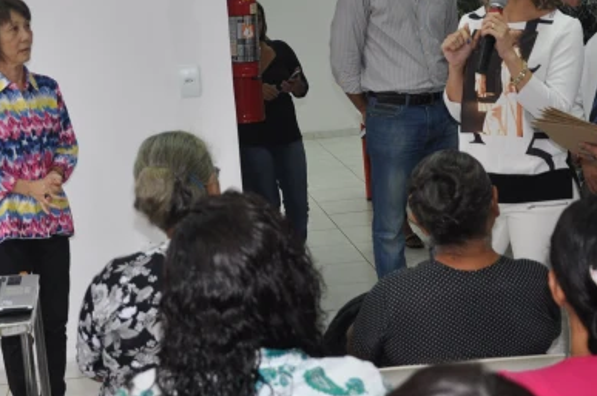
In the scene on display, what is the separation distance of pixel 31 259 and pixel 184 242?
206cm

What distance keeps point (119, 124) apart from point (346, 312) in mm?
2214

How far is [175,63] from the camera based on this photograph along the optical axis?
4.44 meters

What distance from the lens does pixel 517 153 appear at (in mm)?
3346

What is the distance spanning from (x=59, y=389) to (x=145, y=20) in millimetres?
1625

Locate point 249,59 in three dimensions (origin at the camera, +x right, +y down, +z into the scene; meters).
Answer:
(-0.24, -0.68, 4.95)

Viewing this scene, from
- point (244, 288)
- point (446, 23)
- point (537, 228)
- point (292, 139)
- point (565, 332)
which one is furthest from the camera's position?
point (292, 139)

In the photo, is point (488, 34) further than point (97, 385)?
No

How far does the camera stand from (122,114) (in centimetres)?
445

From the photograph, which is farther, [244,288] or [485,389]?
[244,288]

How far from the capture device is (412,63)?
13.8 ft

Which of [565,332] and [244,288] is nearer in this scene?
[244,288]

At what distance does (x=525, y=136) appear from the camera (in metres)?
3.35

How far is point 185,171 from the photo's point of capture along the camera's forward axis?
267cm

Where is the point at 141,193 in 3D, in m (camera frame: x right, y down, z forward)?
(-0.40, -0.01, 2.58)

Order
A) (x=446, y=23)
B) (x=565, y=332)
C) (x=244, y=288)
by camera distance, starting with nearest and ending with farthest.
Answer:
(x=244, y=288), (x=565, y=332), (x=446, y=23)

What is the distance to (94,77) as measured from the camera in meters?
4.40

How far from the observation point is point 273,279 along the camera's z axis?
5.37 ft

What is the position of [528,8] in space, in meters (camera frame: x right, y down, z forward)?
(0.75, -0.62, 3.40)

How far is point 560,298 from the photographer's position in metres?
1.79

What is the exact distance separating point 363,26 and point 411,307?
2.25 metres

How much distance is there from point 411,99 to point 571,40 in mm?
966

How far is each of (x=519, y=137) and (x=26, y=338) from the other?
168 centimetres
